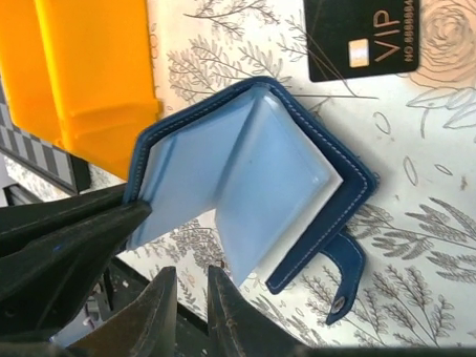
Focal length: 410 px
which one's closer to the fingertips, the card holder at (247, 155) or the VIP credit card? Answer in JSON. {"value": "card holder"}
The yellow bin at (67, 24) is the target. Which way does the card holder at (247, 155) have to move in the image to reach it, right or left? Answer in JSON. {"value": "left"}
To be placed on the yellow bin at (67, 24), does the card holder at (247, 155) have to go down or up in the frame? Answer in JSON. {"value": "up"}
